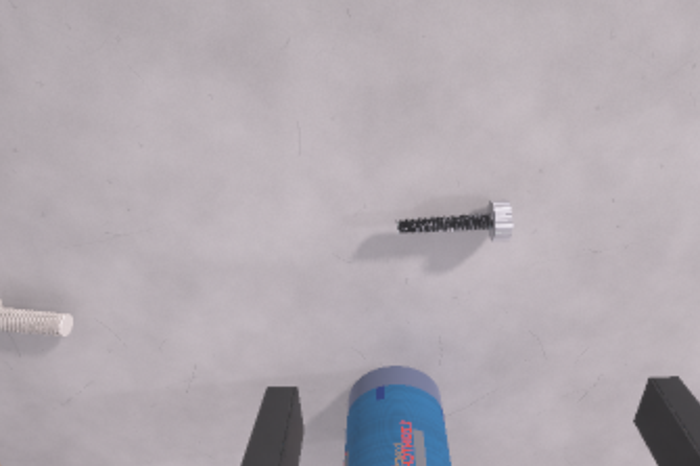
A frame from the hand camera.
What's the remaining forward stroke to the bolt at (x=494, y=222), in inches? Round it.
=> 5 in
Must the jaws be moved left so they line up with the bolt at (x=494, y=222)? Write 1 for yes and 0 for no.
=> 0
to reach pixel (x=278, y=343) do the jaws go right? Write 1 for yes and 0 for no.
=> 0
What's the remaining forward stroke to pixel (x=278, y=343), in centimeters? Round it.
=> 13 cm
